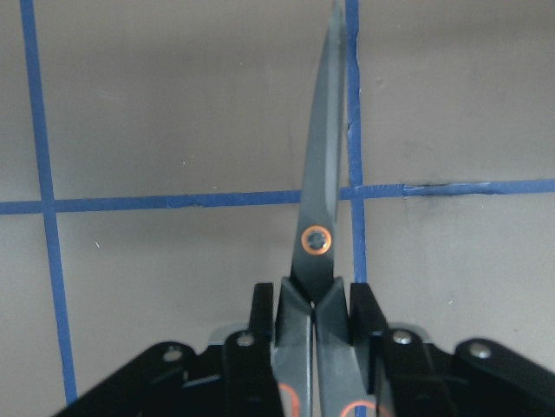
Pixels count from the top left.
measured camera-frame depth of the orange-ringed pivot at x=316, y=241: 14.1 cm
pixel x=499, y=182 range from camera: 31.6 cm
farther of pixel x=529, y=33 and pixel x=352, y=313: pixel x=529, y=33
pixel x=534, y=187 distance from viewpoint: 31.6 cm
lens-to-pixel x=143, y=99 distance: 31.2 cm
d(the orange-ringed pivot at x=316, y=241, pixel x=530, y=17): 29.0 cm
